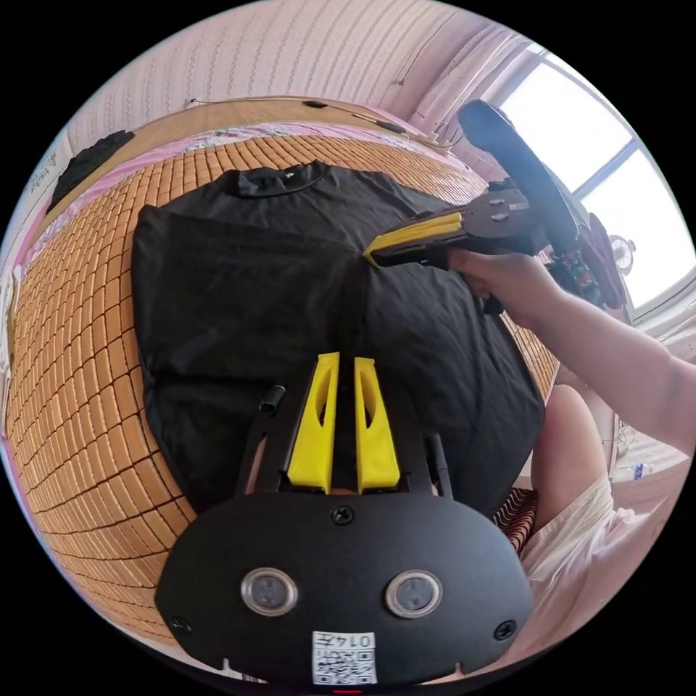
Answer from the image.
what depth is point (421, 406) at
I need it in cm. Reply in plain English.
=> Somewhere near 19.3 cm.
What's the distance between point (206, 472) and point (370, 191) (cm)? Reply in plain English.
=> My estimate is 45.7 cm.
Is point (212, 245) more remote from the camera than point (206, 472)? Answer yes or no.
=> Yes
